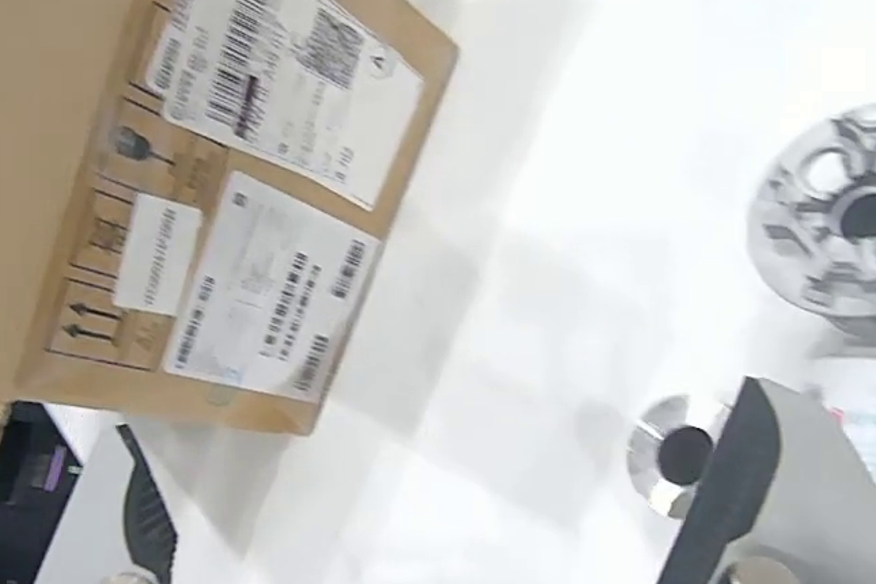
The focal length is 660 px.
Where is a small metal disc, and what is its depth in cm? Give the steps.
Pixel: (675, 435)
Endpoints: (647, 500), (692, 395)
Span in the image = √((692 − 647)² + (500 − 395)²) = 114 px
True span ≈ 3.5 cm
Depth = focal length × true span / span in the image = 660 × 3.5 / 114 = 20.3 cm
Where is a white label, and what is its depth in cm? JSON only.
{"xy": [260, 61], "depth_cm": 27.0}
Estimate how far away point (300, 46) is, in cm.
28.0
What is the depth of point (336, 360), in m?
0.368
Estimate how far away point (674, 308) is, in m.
0.255
